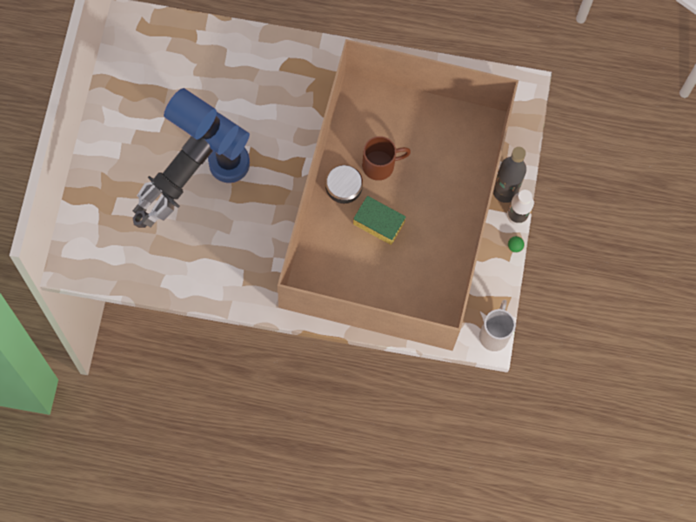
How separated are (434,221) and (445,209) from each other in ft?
0.127

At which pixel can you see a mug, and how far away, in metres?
(497, 329), 3.342 metres

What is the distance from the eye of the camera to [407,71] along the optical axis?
3.438 metres

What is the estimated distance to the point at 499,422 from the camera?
4099 mm

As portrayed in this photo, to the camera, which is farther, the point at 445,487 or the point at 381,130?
the point at 445,487

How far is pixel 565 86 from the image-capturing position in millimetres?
4415

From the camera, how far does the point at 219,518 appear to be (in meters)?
3.998

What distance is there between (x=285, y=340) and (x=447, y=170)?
0.912 metres

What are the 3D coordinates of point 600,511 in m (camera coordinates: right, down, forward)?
(0.681, 0.676, 4.032)

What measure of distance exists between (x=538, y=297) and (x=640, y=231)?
36.3cm

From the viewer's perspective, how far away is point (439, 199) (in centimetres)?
343.4

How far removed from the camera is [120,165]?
3.441 meters

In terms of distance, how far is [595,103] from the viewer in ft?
14.438

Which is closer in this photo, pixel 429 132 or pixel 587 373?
pixel 429 132

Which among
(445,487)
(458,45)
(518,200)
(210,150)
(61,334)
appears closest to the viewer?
(210,150)

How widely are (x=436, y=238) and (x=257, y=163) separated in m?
0.449

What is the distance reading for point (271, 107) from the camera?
349.6 centimetres

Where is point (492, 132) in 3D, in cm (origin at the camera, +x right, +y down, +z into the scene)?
(33.8, -29.9, 348.9)
